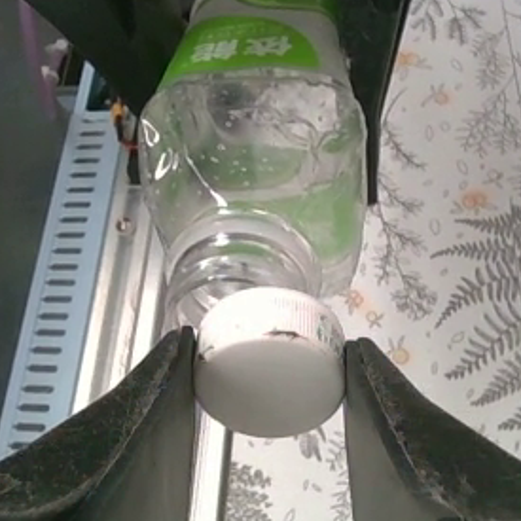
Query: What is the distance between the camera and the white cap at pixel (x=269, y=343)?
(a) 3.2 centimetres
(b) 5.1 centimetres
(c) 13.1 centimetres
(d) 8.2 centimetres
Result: c
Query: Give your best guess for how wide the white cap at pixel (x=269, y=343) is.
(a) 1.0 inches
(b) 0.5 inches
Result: a
